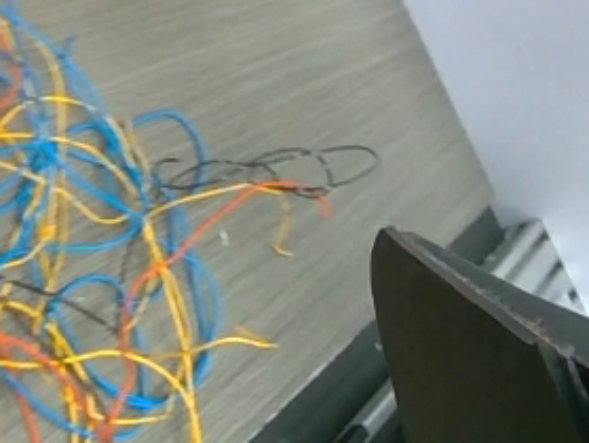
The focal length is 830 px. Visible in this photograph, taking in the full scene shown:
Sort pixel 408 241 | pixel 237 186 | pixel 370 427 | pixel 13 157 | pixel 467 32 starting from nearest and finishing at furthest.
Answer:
pixel 408 241, pixel 13 157, pixel 237 186, pixel 370 427, pixel 467 32

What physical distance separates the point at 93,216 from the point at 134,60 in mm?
104

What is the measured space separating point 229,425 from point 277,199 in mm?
147

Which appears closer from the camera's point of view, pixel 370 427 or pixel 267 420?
pixel 267 420

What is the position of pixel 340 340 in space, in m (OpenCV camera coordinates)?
(0.026, 0.072, 0.528)

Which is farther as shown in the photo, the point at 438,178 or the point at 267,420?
the point at 438,178

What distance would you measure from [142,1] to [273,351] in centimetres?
21.5

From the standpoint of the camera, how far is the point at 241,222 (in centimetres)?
48.5

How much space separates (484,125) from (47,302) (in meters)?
0.53

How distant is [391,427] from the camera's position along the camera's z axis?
52.8cm

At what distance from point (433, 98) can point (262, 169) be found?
0.872 ft

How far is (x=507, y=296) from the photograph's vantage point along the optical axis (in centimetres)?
11.3

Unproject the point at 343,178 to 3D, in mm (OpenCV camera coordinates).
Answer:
(32, -31, 583)

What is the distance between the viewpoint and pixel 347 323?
0.54m

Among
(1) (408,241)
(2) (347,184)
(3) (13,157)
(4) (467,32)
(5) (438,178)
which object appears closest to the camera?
(1) (408,241)

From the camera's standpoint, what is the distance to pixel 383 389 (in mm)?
557

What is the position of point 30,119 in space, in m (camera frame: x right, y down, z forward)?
(-0.126, -0.049, 0.382)

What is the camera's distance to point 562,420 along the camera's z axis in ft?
0.30

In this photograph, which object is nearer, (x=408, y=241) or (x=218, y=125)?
(x=408, y=241)

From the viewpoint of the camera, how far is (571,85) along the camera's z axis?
29.54 inches

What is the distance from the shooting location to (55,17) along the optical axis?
1.358ft

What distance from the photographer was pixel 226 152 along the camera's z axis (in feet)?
1.61

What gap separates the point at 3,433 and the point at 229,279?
16.6 cm
